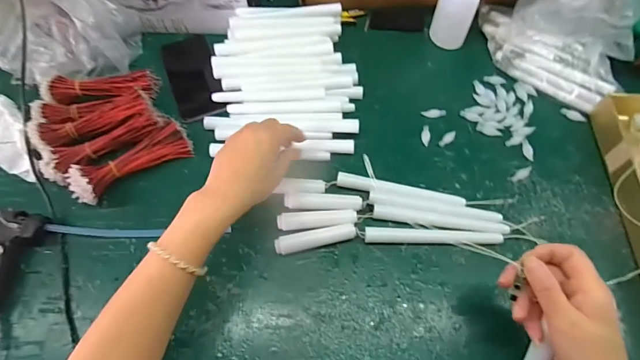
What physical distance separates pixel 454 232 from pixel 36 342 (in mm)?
458

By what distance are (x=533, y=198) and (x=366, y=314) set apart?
24.9cm

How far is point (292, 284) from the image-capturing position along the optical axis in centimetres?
39.6

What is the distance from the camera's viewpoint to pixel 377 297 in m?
0.39

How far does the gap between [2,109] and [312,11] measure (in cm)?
44.4

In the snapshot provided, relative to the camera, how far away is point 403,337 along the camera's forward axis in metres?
0.37

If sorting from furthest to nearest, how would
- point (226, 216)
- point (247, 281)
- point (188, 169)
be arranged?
point (188, 169)
point (247, 281)
point (226, 216)

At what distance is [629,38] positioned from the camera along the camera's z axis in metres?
0.49

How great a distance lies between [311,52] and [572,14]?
35.6cm

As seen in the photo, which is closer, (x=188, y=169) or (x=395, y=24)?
(x=188, y=169)

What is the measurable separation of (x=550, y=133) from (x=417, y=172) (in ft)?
0.64

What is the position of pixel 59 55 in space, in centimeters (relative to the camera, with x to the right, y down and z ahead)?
(-35.0, -16.7, 49.5)

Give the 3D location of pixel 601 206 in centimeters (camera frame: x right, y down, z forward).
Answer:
(33.3, 3.2, 43.6)

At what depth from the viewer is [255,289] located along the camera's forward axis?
39.6 centimetres

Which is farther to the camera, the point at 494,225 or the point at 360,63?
the point at 360,63

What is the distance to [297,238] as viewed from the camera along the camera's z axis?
0.41 m

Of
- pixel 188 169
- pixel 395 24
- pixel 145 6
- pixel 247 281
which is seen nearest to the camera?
pixel 247 281

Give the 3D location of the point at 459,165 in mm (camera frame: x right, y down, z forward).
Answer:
(177, -19, 469)

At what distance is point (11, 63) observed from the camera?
0.48 metres

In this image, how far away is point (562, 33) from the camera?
523mm

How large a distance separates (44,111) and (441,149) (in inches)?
20.49

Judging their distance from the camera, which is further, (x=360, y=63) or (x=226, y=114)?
(x=360, y=63)

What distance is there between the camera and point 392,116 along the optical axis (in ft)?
1.65
